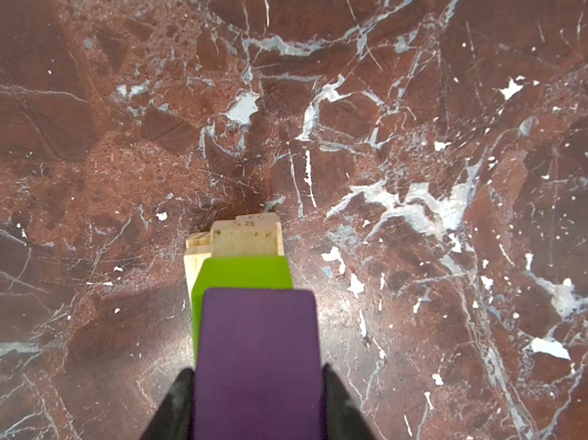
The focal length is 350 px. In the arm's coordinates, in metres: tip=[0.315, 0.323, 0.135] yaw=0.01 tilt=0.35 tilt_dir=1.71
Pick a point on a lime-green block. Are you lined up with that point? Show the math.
Lime-green block: at (245, 273)
Where the gripper would land: (248, 385)
Gap right in the picture ~ -0.003 m
Gap up in the picture ~ 0.019 m
Picture right, in the arm's axes = (cos(yaw), sin(yaw)) = (cos(0.01), sin(0.01)) = (1.000, 0.010)
Picture up, in the arm's axes = (-sin(yaw), cos(yaw)) = (-0.010, 1.000)
Move = gap right * picture right + gap up * picture up = -0.003 * (1.000, 0.010) + 0.019 * (-0.010, 1.000) = (-0.003, 0.019) m
Goal = tip + move = (0.315, 0.323) + (-0.003, 0.019) = (0.312, 0.342) m
Length of the move = sqrt((-0.003)**2 + 0.019**2) = 0.019 m
Lined up (within 0.02 m)? 0.019 < 0.02, so yes
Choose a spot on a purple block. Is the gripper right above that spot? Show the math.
Purple block: at (258, 357)
Where the gripper would land: (248, 385)
Gap right in the picture ~ 0.002 m
Gap up in the picture ~ 0.013 m
Picture right, in the arm's axes = (cos(yaw), sin(yaw)) = (cos(0.01), sin(0.01)) = (1.000, 0.010)
Picture up, in the arm's axes = (-sin(yaw), cos(yaw)) = (-0.010, 1.000)
Move = gap right * picture right + gap up * picture up = 0.002 * (1.000, 0.010) + 0.013 * (-0.010, 1.000) = (0.002, 0.013) m
Goal = tip + move = (0.315, 0.323) + (0.002, 0.013) = (0.317, 0.336) m
Length of the move = sqrt(0.002**2 + 0.013**2) = 0.013 m
Lined up (within 0.02 m)? 0.013 < 0.02, so yes
